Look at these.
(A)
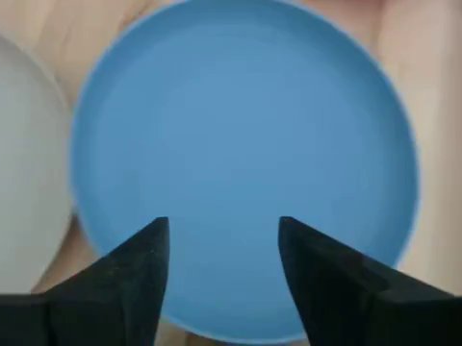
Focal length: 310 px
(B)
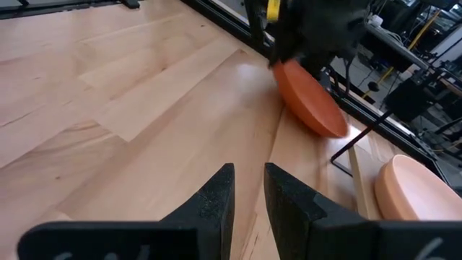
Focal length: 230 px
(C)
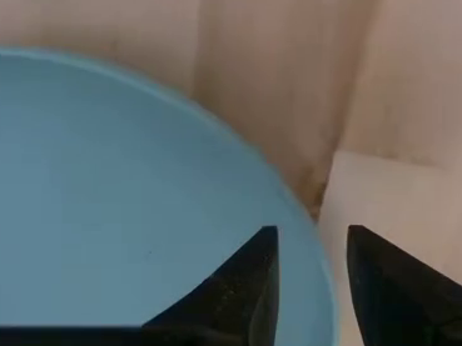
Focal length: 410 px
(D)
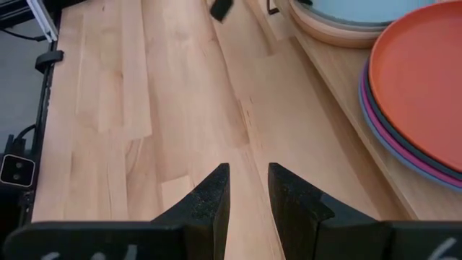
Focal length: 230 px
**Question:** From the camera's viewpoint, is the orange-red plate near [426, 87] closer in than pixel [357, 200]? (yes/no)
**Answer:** Yes

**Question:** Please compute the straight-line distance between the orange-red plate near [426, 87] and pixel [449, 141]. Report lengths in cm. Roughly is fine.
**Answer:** Roughly 7cm

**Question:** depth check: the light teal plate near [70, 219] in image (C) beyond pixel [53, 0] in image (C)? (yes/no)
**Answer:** Yes

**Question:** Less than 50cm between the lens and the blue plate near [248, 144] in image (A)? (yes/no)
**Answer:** Yes

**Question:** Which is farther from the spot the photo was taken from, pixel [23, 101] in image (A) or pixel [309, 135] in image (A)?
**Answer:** Pixel [309, 135] in image (A)

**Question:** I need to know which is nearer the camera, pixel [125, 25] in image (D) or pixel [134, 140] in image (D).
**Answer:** Pixel [134, 140] in image (D)

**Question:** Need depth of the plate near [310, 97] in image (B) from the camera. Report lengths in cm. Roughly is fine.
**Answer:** Roughly 48cm

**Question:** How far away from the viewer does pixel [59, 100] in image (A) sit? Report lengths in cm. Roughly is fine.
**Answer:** Roughly 18cm

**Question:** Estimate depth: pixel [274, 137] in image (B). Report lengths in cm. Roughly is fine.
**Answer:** Roughly 34cm

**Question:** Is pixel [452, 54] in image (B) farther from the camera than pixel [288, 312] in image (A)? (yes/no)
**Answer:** Yes

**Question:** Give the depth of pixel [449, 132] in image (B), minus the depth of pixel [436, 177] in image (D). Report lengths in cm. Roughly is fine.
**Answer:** 338cm

